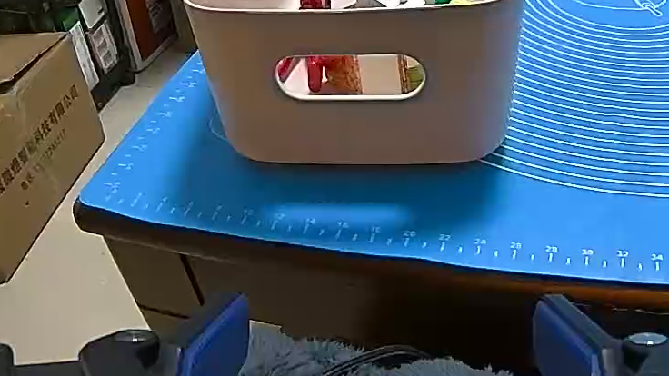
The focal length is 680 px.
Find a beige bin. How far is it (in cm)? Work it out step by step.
Location: (451, 44)
Edge pixels: (188, 14), (522, 9)
Span in the image = sqrt((522 - 188)**2 + (14 - 9)**2) = 334 px
Real span ~ 18.0 cm
Distance from the camera = focal length * real span / span in the image = 680 * 18.0 / 334 = 36.6 cm
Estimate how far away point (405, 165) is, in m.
0.42
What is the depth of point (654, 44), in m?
0.53
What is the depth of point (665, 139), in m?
0.43
